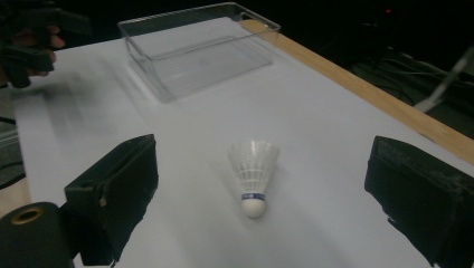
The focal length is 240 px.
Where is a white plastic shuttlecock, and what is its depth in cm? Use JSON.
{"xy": [254, 153], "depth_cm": 26.9}
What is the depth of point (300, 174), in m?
0.313
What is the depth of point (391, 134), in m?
0.378
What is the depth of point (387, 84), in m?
1.656
